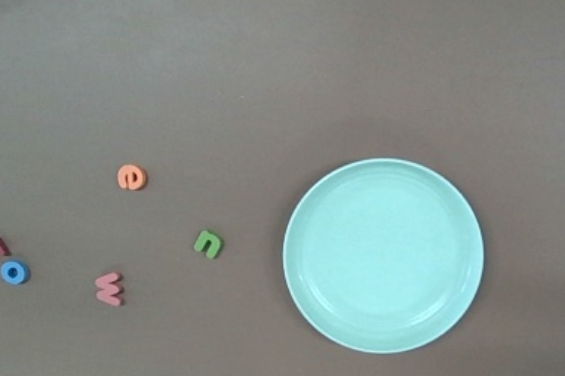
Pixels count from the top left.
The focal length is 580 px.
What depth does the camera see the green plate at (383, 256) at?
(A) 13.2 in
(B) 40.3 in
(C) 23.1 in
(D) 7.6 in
C
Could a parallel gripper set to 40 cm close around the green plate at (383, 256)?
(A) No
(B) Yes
B
